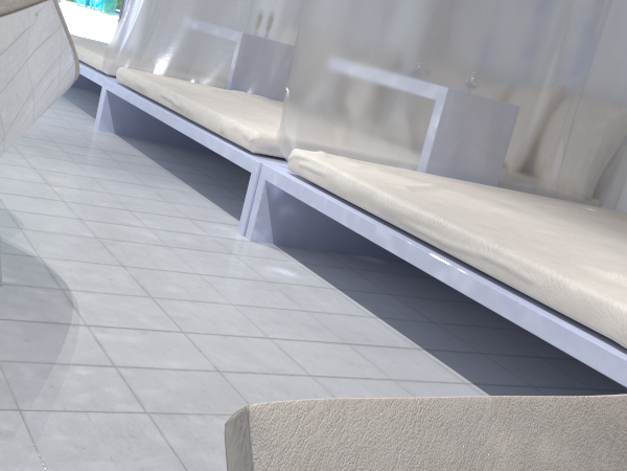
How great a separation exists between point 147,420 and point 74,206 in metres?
1.77

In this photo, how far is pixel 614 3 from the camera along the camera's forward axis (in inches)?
164

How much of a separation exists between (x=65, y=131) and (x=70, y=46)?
278 cm

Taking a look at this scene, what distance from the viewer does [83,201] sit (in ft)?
11.6

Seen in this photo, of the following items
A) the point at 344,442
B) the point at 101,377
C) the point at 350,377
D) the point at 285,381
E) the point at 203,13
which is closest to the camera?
the point at 344,442

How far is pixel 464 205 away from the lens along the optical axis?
3.05 meters

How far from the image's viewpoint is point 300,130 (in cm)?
356

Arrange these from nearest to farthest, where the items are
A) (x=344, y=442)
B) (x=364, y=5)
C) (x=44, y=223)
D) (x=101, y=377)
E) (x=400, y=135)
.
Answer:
(x=344, y=442), (x=101, y=377), (x=44, y=223), (x=364, y=5), (x=400, y=135)

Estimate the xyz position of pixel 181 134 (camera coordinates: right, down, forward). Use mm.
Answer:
(-809, -616, 5695)

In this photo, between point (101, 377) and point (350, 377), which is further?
point (350, 377)

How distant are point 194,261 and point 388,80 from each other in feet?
3.85

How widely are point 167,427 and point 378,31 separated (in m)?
2.25

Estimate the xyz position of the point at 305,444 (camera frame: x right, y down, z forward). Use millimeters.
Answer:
(-7, 178, 789)

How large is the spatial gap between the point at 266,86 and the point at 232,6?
55 cm

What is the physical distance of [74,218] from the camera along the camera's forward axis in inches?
128

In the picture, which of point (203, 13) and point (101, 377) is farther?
point (203, 13)

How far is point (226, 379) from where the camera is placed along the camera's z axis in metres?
2.12

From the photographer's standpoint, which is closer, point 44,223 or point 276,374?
point 276,374

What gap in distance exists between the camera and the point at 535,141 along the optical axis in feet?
13.7

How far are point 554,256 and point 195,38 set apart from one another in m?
3.66

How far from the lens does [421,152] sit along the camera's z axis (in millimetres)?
3884

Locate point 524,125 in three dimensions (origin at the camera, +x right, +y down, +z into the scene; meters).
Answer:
(0.95, -0.50, 4.18)

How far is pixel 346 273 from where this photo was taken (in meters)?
3.47
